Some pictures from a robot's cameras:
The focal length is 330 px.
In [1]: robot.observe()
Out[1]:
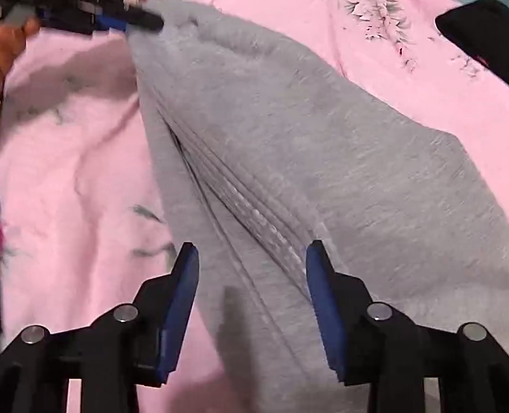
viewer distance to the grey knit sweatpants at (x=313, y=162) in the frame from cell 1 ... 22.2 cm
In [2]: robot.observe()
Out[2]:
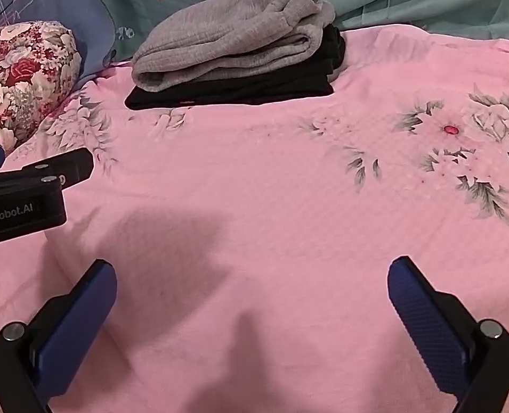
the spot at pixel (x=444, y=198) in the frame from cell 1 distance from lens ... 20.7 cm
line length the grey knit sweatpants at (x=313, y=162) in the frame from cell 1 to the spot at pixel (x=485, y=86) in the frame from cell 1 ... 31.0 cm
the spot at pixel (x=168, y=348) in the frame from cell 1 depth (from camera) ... 7.6 cm
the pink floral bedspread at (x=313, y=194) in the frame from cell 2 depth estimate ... 25.8 cm
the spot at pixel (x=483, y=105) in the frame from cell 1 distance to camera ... 31.4 cm
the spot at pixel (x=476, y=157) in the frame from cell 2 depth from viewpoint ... 24.2 cm
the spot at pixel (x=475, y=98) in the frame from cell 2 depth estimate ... 29.7 cm
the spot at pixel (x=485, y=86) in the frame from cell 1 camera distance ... 33.1 cm
